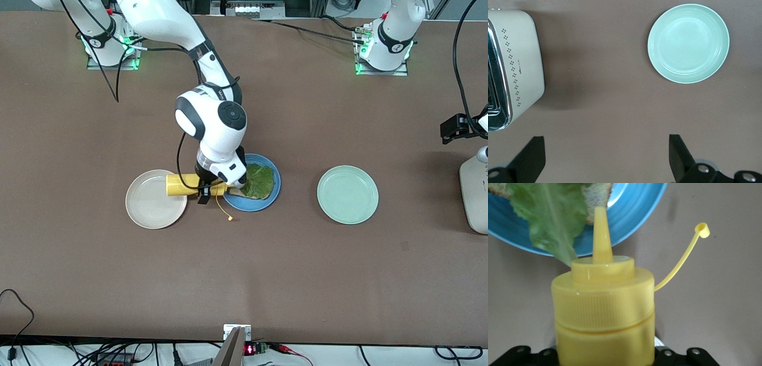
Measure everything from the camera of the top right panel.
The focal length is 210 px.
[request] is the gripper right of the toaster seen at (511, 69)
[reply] Yes
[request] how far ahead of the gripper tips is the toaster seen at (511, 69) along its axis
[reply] 264 millimetres in the pointing direction.
